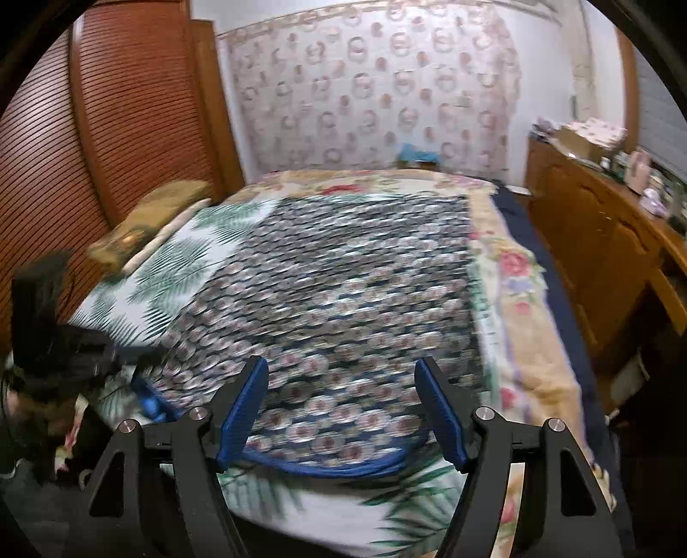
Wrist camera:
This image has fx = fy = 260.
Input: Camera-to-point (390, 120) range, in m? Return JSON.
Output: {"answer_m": 1.82}
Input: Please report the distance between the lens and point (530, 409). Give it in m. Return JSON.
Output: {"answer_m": 0.36}
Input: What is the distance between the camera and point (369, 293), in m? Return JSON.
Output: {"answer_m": 0.24}
